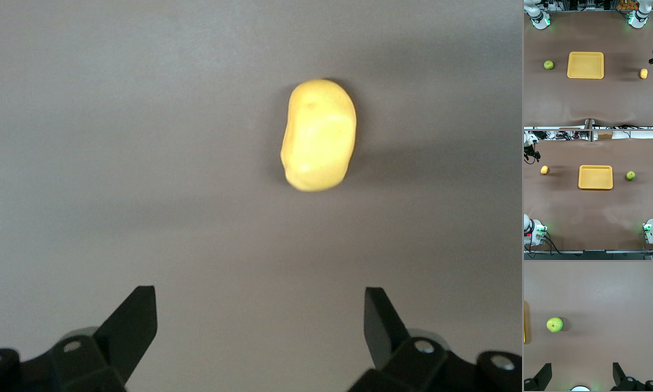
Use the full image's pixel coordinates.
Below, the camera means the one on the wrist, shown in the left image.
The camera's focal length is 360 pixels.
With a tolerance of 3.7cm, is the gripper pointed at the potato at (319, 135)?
No.
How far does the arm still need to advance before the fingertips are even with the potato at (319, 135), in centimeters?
Roughly 10.7cm.
